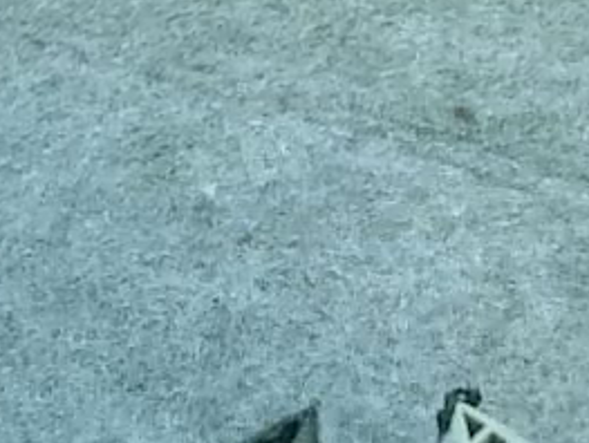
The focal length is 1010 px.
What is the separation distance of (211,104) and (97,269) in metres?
0.052

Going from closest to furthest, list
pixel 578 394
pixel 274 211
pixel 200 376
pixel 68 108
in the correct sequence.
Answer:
1. pixel 578 394
2. pixel 200 376
3. pixel 274 211
4. pixel 68 108

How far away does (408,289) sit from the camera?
210 millimetres

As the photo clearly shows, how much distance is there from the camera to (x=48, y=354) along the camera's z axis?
0.736 feet

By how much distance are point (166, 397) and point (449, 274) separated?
64 millimetres

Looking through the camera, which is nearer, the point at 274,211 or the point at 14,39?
the point at 274,211

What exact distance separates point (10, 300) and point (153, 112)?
0.195 feet

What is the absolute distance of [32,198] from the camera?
253mm

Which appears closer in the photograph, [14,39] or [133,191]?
[133,191]

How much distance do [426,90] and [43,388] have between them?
0.362 feet

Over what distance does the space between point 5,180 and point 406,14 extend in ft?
0.356

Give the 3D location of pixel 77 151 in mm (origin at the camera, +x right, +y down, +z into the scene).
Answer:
(-54, -17, 259)

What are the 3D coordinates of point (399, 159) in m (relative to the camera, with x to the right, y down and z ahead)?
(0.024, -0.014, 0.231)

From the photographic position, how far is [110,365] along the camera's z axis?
21.8cm

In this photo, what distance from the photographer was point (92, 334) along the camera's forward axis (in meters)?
0.225

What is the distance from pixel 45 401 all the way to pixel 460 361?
88 millimetres

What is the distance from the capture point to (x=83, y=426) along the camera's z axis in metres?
0.212

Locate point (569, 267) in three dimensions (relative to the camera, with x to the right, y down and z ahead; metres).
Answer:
(0.056, 0.009, 0.203)

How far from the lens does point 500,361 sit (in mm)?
195

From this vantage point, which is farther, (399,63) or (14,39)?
(14,39)

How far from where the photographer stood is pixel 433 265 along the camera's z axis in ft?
0.697

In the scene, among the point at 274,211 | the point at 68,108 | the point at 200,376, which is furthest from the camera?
the point at 68,108

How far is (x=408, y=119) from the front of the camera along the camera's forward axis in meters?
0.237
